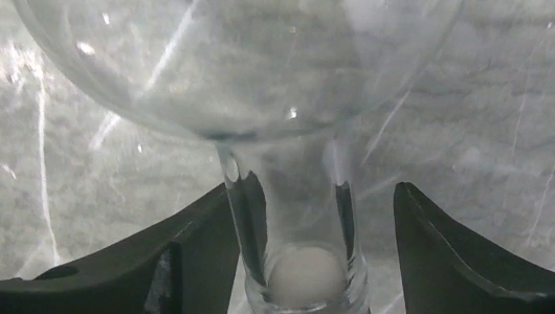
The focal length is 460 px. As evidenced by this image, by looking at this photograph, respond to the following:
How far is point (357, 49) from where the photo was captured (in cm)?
14.7

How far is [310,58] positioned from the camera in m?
0.149

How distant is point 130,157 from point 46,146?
1.10 inches

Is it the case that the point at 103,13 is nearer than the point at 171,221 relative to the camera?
No

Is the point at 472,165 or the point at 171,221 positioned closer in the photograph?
the point at 171,221

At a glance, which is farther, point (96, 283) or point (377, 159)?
point (377, 159)

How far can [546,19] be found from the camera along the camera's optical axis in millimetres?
141

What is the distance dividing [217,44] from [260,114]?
2.7cm

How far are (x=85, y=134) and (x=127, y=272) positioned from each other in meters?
0.097

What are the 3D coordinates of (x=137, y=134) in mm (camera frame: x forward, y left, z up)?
(163, 47, 8)

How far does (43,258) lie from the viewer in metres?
0.182

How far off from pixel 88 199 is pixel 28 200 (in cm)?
2.1

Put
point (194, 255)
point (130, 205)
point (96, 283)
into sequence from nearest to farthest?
point (96, 283)
point (194, 255)
point (130, 205)

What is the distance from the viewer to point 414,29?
0.144 metres

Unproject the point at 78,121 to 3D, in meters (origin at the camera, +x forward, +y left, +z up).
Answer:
(0.162, 0.066, 0.012)

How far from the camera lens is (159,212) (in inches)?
6.83

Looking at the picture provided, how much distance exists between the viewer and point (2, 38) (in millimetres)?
153

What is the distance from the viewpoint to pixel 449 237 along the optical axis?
9.2 cm

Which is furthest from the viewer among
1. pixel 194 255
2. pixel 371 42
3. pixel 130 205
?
pixel 130 205

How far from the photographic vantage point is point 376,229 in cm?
17.3

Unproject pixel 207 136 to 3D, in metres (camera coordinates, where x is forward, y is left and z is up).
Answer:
(0.162, 0.024, 0.007)

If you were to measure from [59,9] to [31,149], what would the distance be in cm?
4.9

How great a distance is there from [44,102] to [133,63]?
33 millimetres
